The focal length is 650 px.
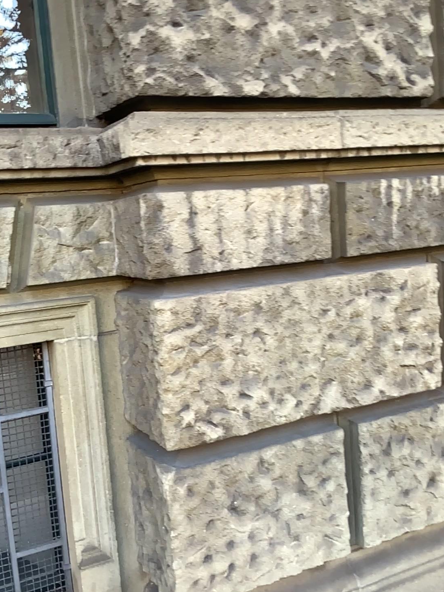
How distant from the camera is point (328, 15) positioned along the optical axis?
6.67 feet

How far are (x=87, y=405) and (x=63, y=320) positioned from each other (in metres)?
0.30

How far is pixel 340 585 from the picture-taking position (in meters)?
2.26

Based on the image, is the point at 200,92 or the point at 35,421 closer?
the point at 200,92

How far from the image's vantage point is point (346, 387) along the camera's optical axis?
2184 millimetres

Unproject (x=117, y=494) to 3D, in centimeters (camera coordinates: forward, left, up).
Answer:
(226, 36, -69)

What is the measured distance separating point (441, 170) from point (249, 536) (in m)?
1.42

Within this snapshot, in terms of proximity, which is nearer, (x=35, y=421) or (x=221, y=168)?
(x=221, y=168)

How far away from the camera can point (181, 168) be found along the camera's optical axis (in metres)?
1.97

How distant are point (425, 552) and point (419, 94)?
5.42ft

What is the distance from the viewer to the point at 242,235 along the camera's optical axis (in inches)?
77.2

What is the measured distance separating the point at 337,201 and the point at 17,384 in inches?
48.7

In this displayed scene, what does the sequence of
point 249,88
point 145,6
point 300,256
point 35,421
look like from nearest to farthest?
point 145,6
point 249,88
point 300,256
point 35,421

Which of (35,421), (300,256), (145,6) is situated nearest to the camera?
(145,6)

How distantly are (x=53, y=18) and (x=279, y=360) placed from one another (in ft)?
4.35

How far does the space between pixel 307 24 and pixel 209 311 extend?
0.94 meters

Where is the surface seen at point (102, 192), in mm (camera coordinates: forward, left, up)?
(2008, 373, 323)

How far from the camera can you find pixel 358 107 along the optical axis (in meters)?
2.10

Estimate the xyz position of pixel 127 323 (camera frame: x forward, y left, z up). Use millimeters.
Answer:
(2049, 302, -88)

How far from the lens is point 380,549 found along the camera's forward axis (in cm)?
234

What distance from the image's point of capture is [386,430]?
2.30 m

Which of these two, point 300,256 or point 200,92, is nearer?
point 200,92

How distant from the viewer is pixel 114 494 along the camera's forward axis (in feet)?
7.41
